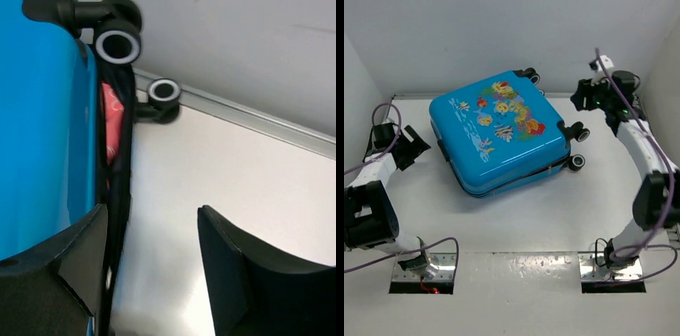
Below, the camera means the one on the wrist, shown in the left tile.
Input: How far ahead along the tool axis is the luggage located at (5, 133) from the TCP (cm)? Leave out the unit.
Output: 7.1
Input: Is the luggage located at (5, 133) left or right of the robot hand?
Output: left
